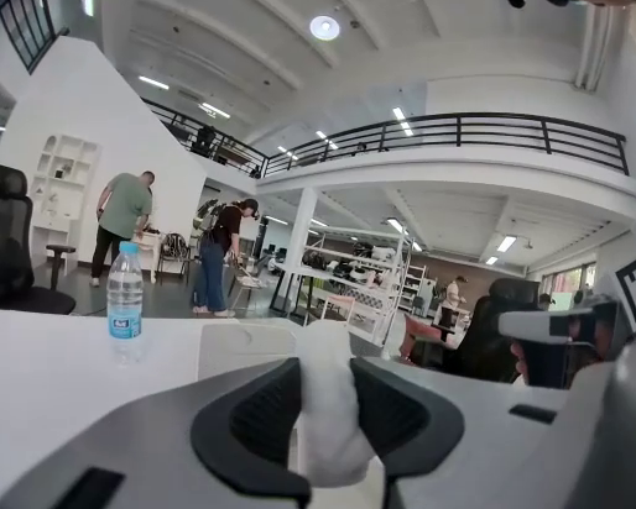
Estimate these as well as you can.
pixel (223, 158) distance to camera (cm): 477
depth diff pixel (334, 197) - pixel (163, 234) (cm): 231
farther target (pixel (446, 161), pixel (178, 266)): pixel (178, 266)
depth excess of pixel (333, 286) over pixel (478, 376) (cm): 348
distance from pixel (478, 376) to pixel (333, 286) (cm): 352
pixel (163, 234) to pixel (446, 161) dist (cm): 439
3D dist pixel (334, 197) to pixel (223, 158) (cm): 336
